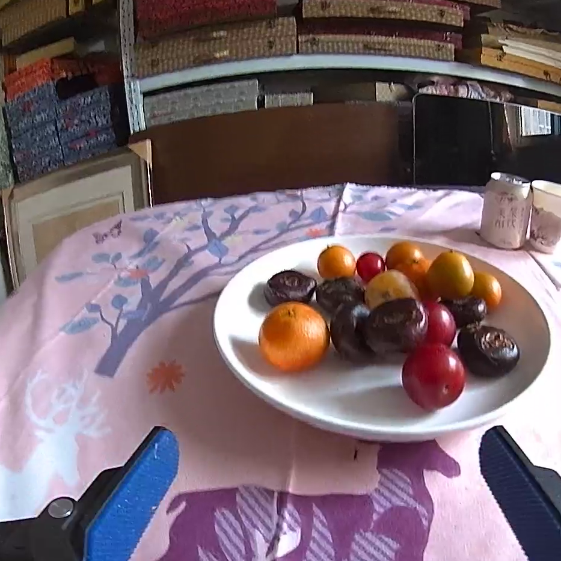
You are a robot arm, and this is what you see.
Should a person facing the camera turn left to look at the fruits? Answer in JSON.
Answer: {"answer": "yes"}
If a laser pointer held at the red plum put its dot on the orange at (294, 334), in which direction across the image was it shining, right or left? Answer in JSON.
Answer: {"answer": "left"}
Scanning the image from left to right, is the orange at (294, 334) passed before the fruits? Answer in JSON.
Answer: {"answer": "yes"}
Would turning the camera right reduce the error in centring the red plum? Answer in JSON.
Answer: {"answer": "yes"}
